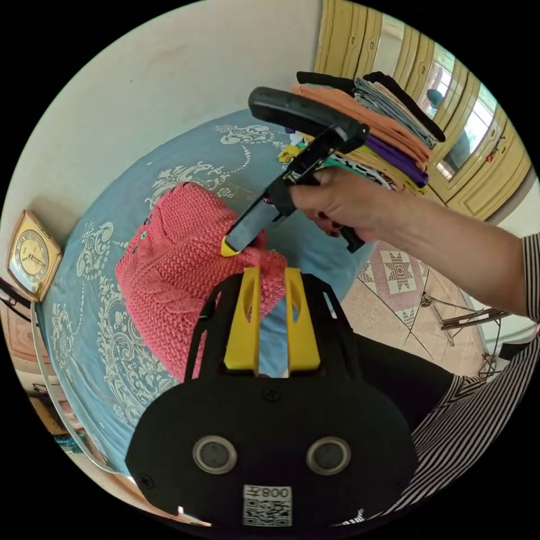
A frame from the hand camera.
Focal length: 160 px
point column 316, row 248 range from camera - 359 mm
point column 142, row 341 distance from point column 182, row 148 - 759 mm
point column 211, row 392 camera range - 46 mm
